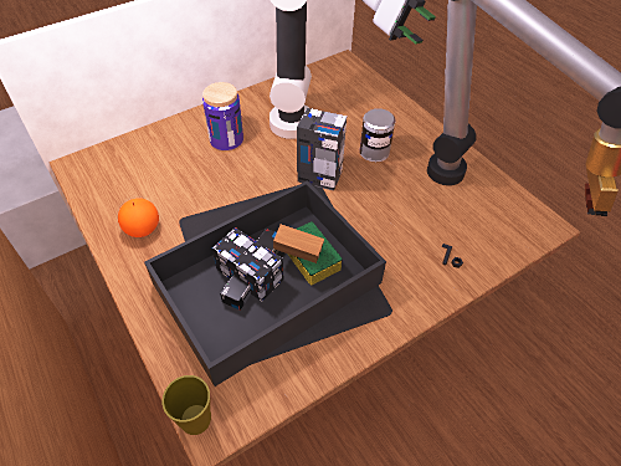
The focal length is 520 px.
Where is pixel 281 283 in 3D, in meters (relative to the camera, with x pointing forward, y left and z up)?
(1.041, 0.059, -0.102)

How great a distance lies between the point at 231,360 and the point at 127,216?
39.1cm

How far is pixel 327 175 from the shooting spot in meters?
1.18

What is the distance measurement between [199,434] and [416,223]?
24.40 inches

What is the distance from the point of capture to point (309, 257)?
1.01m

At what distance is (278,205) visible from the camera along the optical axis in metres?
1.11

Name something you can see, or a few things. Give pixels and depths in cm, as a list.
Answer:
- jar (222, 116): 119.9 cm
- block (298, 244): 100.4 cm
- box (321, 148): 111.9 cm
- cup (188, 404): 87.5 cm

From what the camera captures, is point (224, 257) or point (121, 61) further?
point (121, 61)

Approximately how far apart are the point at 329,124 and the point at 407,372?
88.1 cm

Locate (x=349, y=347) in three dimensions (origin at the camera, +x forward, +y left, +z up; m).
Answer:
(0.962, -0.072, -0.210)

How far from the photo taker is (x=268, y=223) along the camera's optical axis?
1.13 metres

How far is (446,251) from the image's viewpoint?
3.599 feet

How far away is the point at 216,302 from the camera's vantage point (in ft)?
3.32

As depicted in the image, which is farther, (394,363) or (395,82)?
(395,82)

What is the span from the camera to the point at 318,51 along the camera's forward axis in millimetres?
1516

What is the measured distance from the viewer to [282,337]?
93.9 centimetres

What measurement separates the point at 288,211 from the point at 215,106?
11.79 inches

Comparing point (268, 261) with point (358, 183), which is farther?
point (358, 183)
